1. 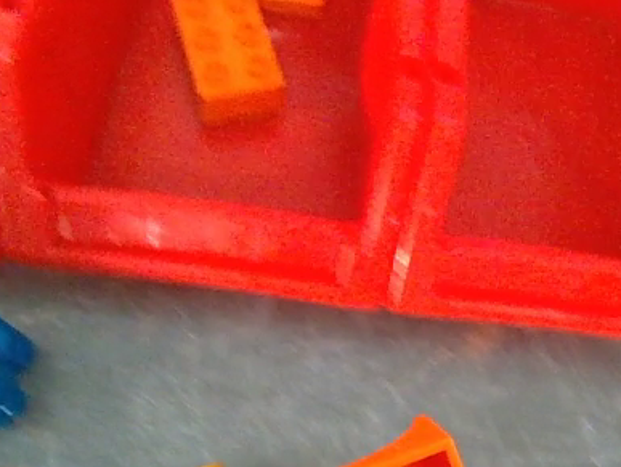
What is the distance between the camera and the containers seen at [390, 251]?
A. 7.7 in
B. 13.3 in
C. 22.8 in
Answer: A
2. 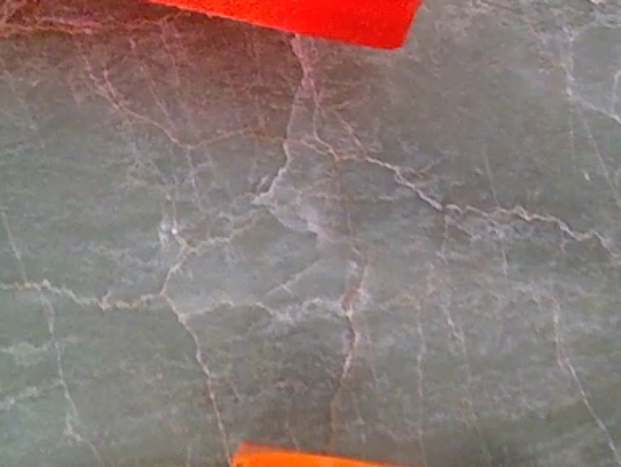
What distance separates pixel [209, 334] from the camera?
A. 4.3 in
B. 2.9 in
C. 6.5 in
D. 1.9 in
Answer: A
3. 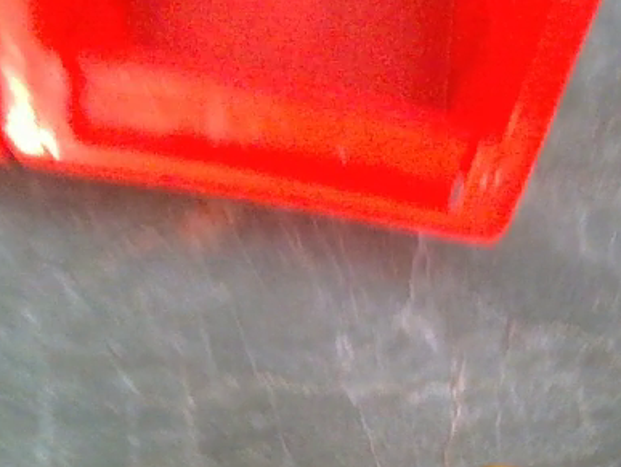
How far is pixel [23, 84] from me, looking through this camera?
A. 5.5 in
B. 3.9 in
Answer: A
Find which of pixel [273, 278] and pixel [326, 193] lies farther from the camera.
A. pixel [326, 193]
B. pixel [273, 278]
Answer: B
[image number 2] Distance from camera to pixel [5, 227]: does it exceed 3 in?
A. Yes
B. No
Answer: A
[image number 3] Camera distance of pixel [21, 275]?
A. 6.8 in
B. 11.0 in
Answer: A
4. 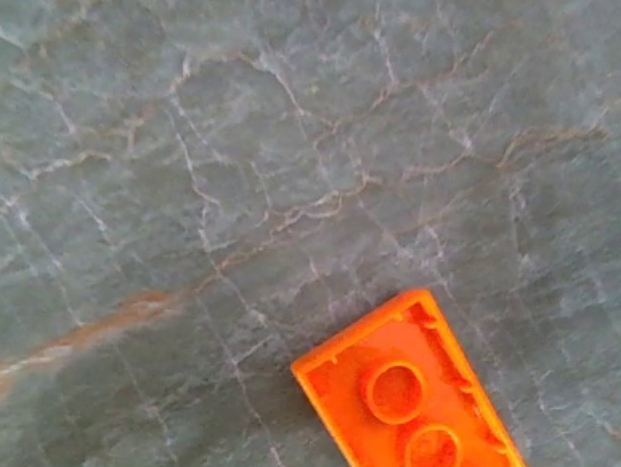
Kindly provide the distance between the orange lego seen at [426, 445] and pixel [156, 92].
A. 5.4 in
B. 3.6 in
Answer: B
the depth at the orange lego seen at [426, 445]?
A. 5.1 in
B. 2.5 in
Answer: A
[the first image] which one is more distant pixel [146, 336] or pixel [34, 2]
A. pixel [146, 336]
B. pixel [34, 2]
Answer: A
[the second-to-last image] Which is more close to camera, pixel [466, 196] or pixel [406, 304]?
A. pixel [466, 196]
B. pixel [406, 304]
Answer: A
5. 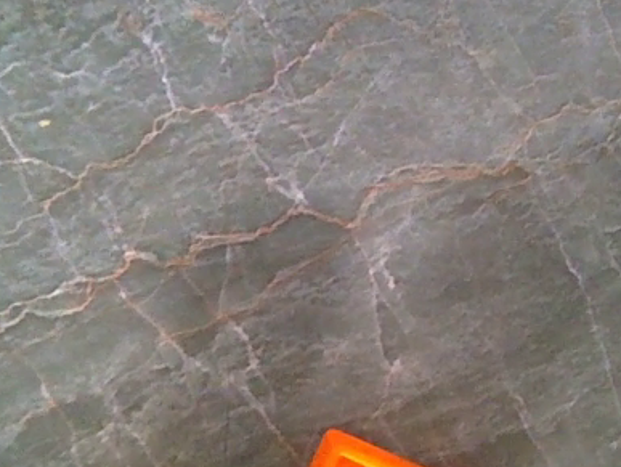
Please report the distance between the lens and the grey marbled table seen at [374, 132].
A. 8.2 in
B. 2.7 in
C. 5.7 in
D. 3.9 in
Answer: D
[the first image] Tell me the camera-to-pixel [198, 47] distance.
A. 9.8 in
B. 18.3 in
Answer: A
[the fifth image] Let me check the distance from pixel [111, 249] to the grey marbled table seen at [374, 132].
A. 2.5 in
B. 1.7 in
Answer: B
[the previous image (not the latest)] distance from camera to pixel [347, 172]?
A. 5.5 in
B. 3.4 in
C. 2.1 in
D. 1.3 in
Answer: A
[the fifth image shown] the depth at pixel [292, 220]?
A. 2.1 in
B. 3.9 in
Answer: B
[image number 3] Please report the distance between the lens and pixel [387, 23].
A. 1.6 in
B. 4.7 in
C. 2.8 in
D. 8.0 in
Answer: D
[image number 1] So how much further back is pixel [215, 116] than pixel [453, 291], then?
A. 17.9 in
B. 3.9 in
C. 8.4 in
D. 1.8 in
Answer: D
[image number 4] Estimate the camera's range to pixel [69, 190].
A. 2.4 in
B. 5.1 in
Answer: B
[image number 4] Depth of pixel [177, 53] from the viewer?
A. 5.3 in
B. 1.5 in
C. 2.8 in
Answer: A
